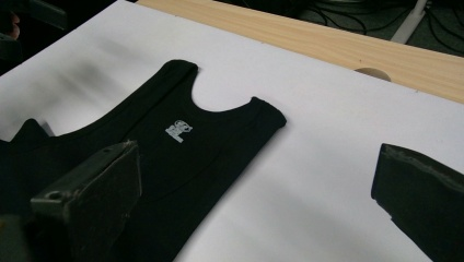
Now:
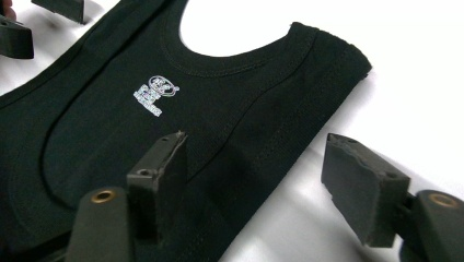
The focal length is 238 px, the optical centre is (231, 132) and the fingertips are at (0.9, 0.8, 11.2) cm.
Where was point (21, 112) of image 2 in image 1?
[94, 139]
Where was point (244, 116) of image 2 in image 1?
[226, 143]
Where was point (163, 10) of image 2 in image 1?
[181, 83]
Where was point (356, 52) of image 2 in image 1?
[280, 114]
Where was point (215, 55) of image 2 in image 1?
[212, 110]
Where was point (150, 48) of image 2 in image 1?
[174, 104]
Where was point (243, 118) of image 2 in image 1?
[225, 144]
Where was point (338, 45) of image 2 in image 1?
[272, 110]
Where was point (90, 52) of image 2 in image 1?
[136, 105]
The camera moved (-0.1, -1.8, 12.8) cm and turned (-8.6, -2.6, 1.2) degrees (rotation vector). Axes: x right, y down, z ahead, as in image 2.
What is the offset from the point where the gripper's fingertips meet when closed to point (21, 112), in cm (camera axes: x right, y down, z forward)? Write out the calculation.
Match in image 1: (94, 139)
Lens distortion: small
Without the rotation = (94, 139) rotated by (8.6, 2.6, -1.2) degrees = (107, 106)
Parallax in x = 107 - 21 = 86 px
Pixels from centre = 107 - 231 = -124 px
Depth = (focal length * move right - pixels from centre * move ahead) / parallax = (238 * (-0.1) - (-124) * 12.8) / 86 = (-23.8 - (-1587.2)) / 86 = 1563.4 / 86 = 18.2 cm
Right of the camera: about -16.2 cm
Down from the camera: about -1.5 cm
Offset = (right, down, depth) - fingertips = (-16.2, -1.5, 18.2) - (0.9, 0.8, 11.2) = (-17.1, -2.3, 7.0) cm
Between the fingers? no
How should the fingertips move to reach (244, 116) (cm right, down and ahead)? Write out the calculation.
Match in image 1: (226, 143)
Lens distortion: small
Without the rotation = (226, 143) rotated by (8.6, 2.6, -1.2) degrees = (237, 107)
Parallax in y = 107 - 116 = -9 px, too small to triangulate
Depth: about 12.6 cm
Right of the camera = (x - centre x) * depth / focal length = (244 - 231) * 12.6 / 238 = 0.7 cm
Down from the camera = (y - centre y) * depth / focal length = (116 - 132) * 12.6 / 238 = -0.8 cm
Offset = (right, down, depth) - fingertips = (0.7, -0.8, 12.6) - (0.9, 0.8, 11.2) = (-0.2, -1.6, 1.4) cm
Between the fingers? no
